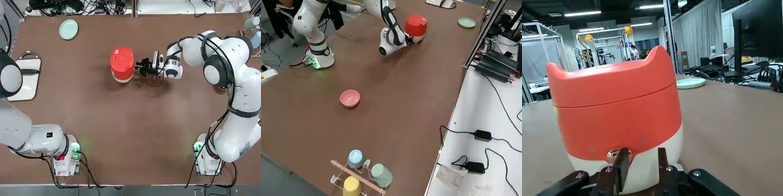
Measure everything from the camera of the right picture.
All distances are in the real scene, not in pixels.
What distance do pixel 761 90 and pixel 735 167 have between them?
0.47 meters

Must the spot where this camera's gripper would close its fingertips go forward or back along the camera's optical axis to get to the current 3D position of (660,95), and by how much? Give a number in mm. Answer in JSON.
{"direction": "forward", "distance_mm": 24}

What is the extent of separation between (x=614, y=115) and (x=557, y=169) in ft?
0.83

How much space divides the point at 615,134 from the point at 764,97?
21.14 inches

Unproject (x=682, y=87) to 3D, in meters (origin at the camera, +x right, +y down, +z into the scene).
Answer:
(0.152, -0.058, 0.831)

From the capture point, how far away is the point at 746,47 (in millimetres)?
1002

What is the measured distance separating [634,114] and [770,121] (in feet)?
1.16

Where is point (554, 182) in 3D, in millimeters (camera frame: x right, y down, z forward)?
(-175, 150, 280)

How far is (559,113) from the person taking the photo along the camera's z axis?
177 mm

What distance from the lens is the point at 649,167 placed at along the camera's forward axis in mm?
190

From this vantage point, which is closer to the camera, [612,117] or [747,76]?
[612,117]

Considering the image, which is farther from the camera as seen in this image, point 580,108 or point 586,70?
point 586,70

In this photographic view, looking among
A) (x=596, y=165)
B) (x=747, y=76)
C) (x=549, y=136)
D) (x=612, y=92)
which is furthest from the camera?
(x=747, y=76)

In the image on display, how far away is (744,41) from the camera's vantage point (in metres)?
1.00

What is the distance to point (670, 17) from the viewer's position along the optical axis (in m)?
1.26

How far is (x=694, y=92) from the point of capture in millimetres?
740

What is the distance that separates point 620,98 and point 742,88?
651 mm

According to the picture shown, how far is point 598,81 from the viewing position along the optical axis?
153 mm

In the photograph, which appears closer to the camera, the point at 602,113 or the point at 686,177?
the point at 686,177

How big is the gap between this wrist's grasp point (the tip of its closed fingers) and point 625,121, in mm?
39

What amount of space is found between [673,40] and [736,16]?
0.47 m

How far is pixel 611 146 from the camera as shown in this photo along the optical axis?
17.1cm

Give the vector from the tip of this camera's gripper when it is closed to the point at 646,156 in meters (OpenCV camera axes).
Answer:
(0.001, 0.014, 0.029)

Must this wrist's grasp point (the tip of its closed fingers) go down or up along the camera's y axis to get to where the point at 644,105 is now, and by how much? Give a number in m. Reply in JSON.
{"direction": "up", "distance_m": 0.047}

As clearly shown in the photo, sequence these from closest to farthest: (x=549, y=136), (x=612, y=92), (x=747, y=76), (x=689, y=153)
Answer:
(x=612, y=92) → (x=689, y=153) → (x=549, y=136) → (x=747, y=76)

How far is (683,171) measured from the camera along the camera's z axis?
0.381ft

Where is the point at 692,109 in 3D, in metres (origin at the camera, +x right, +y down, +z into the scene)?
(0.129, 0.036, 0.520)
